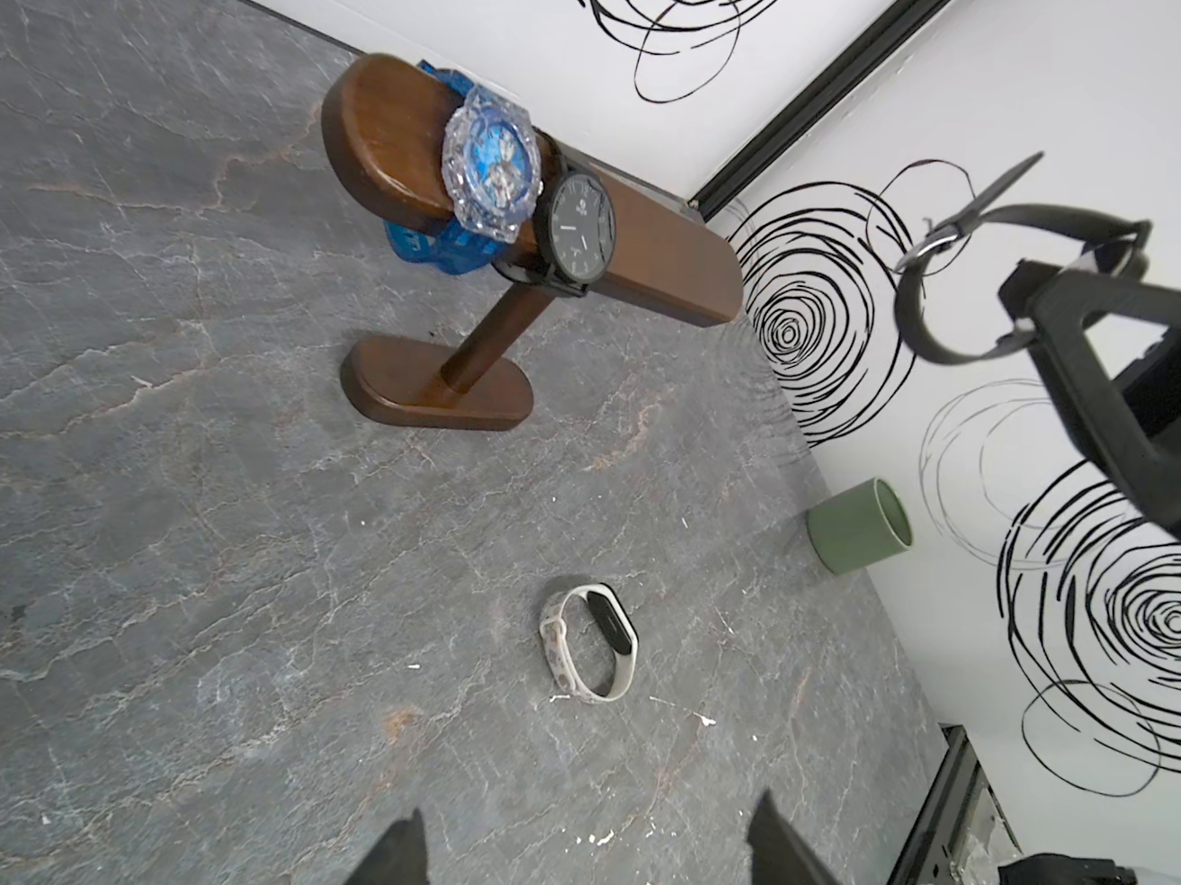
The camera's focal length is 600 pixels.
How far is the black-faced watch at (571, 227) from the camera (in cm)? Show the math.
Real size ≈ 4.9 cm
Edges: (543, 287), (597, 175)
Size in pixels = √((597 - 543)² + (287 - 175)²) = 124 px
Distance = focal length · real size / size in pixels = 600 · 4.9 / 124 = 23.7 cm
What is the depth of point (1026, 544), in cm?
68.5
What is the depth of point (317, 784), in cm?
24.5
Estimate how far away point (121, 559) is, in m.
0.23
